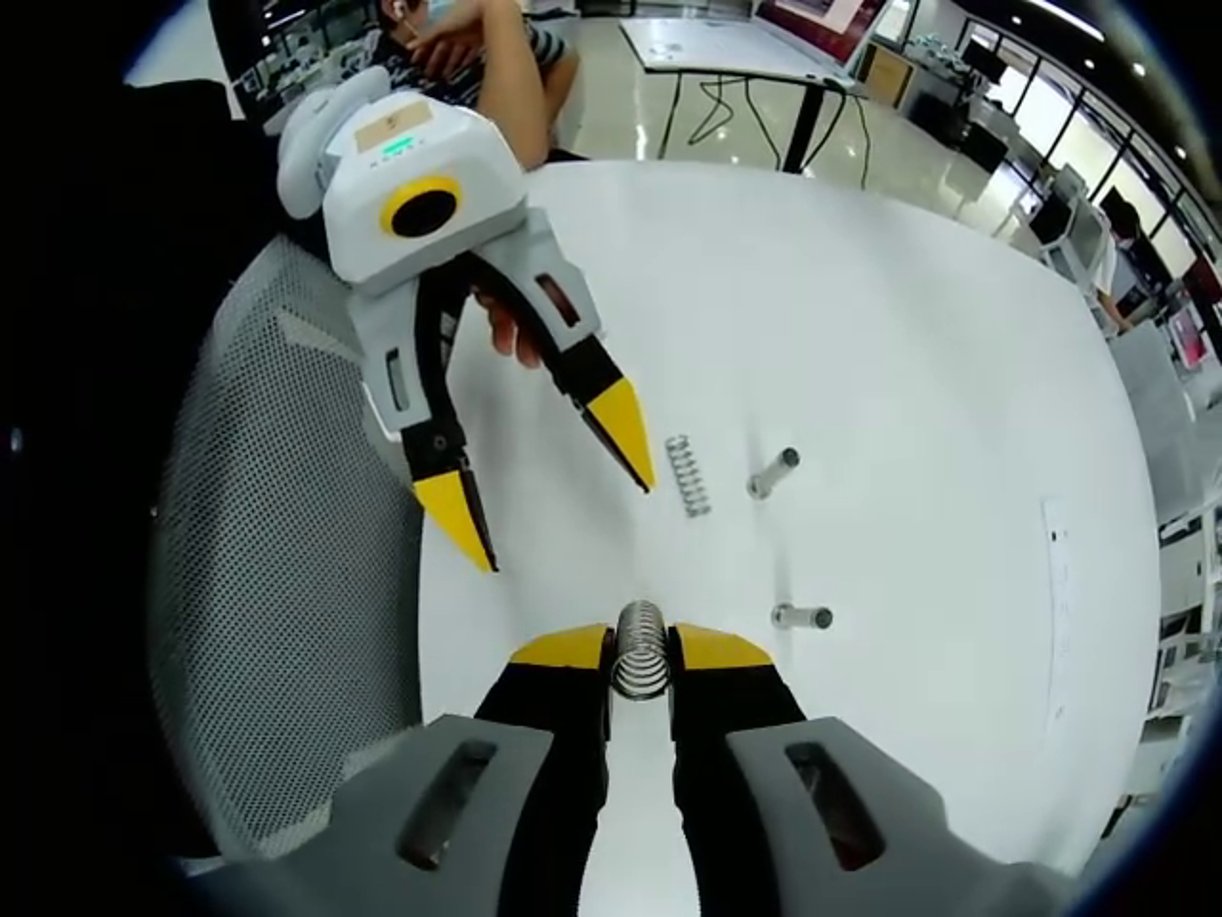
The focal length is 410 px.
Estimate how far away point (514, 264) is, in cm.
14.8
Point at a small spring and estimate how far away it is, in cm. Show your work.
Location: (680, 453)
Edges: (675, 436), (700, 514)
Apparent size = √((700 - 675)² + (514 - 436)²) = 82 px
Physical size ≈ 5.5 cm
Depth = focal length · physical size / apparent size = 410 · 5.5 / 82 = 27.5 cm
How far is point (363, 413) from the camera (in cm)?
24.0
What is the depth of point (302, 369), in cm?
18.9
